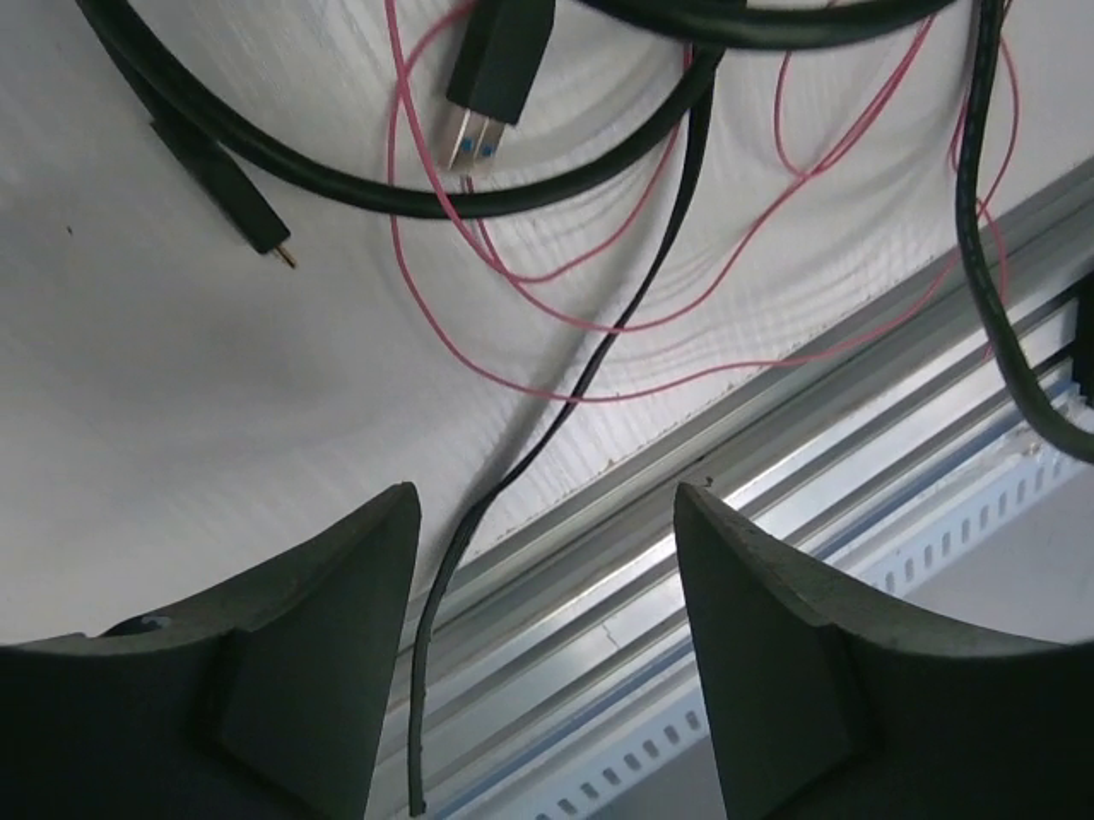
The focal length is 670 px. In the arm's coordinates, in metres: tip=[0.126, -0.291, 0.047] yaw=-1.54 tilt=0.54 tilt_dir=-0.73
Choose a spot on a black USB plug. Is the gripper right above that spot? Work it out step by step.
Black USB plug: at (506, 35)
Spot straight below the gripper: (490, 421)
Gap right in the picture ≈ 0.006 m
Gap up in the picture ≈ 0.090 m
Picture right, in the arm's axes = (cos(yaw), sin(yaw)) = (cos(-1.54), sin(-1.54)) = (0.031, -1.000)
Picture up, in the arm's axes = (-sin(yaw), cos(yaw)) = (1.000, 0.031)
Move = gap right × picture right + gap up × picture up = 0.006 × (0.031, -1.000) + 0.090 × (1.000, 0.031) = (0.090, -0.003) m
Target = tip + move = (0.126, -0.291) + (0.090, -0.003) = (0.216, -0.294) m
Distance to move = √(0.090² + (-0.003)²) = 0.090 m
Lined up (within 0.02 m)? 0.090 ≥ 0.02, so no
